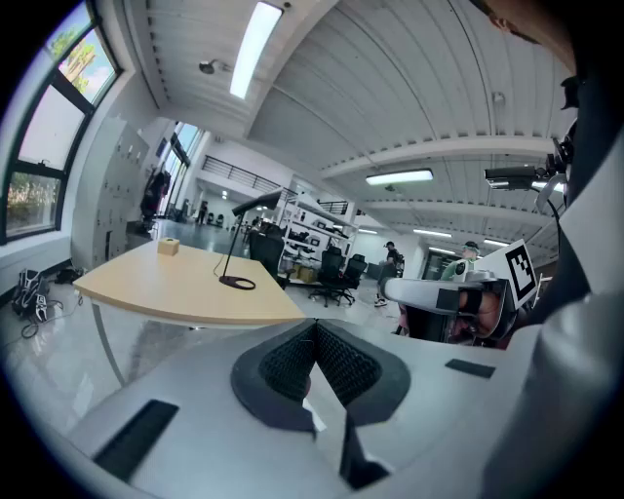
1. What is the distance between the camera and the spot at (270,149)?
roughly 268.5 centimeters
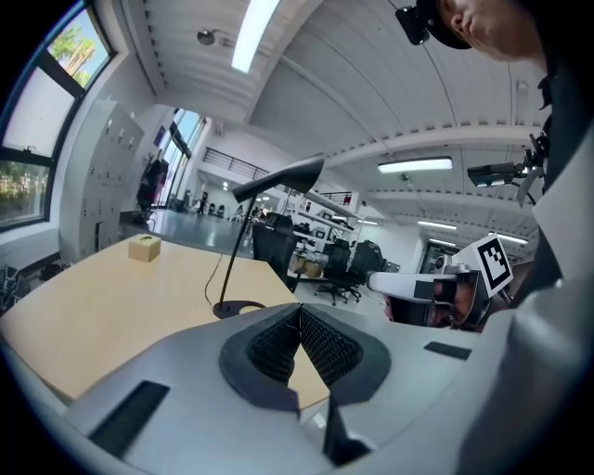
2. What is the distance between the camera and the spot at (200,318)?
roughly 33.4 centimeters
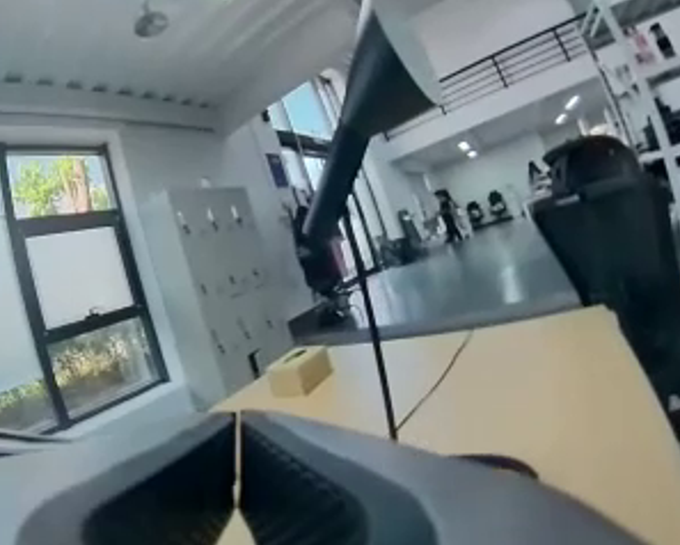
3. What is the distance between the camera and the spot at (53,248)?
roughly 193.7 centimeters
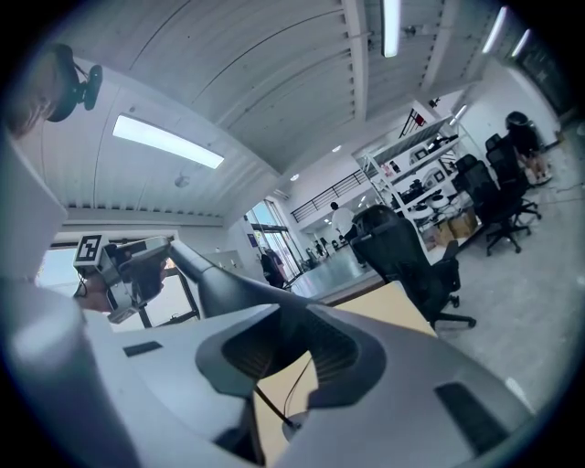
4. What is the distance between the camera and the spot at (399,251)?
roughly 67.8 centimeters
